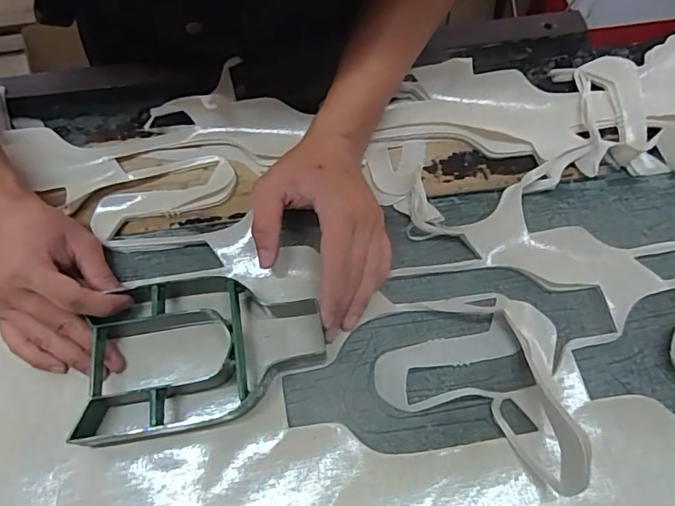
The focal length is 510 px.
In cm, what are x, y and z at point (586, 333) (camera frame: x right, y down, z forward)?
(19.3, 6.2, 39.3)

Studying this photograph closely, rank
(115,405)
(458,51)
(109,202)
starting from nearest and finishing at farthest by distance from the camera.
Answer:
(115,405)
(109,202)
(458,51)

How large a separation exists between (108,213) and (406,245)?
26.0cm

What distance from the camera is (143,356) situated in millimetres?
392

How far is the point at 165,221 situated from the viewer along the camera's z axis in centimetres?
45.1

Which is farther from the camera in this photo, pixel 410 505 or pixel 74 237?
pixel 74 237

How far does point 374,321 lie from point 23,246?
0.263m

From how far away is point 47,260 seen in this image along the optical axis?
14.46 inches

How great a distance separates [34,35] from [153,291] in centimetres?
133.7

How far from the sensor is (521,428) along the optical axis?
365mm

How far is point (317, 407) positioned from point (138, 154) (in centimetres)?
28.9

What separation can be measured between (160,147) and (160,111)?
35mm

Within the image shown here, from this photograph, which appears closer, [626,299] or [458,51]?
[626,299]

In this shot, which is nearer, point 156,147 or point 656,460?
point 656,460

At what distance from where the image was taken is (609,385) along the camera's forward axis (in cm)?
37.6

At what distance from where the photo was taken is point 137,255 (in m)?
0.432

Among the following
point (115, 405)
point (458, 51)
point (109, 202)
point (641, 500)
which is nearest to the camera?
point (641, 500)

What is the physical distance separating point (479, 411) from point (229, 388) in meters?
0.183

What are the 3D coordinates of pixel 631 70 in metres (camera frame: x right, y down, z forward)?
(0.282, -0.175, 0.487)

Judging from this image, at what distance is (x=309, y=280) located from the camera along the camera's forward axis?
0.406m

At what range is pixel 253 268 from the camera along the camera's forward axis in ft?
1.362

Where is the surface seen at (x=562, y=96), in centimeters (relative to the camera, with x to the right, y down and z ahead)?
(21.2, -14.7, 47.9)

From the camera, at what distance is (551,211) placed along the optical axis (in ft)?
1.448
